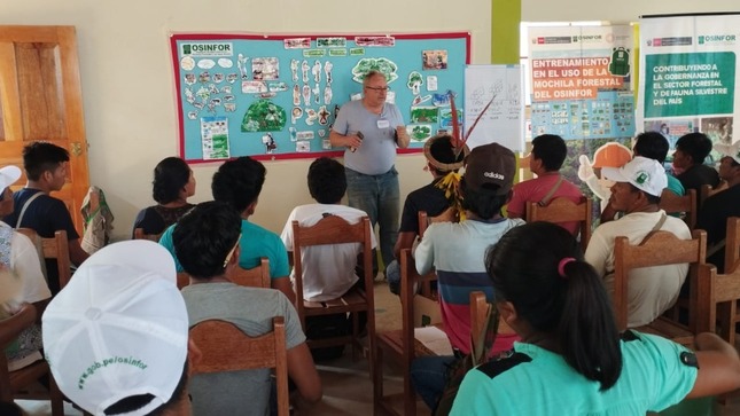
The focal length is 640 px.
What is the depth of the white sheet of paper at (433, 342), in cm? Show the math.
Endpoints: (417, 327), (451, 355)
Actual size ~ 17.9 cm
Size in pixels = sqrt((451 - 417)**2 + (355 - 327)**2) = 44 px
Distance from the camera = focal length * actual size / size in pixels = 640 * 17.9 / 44 = 260.4 cm
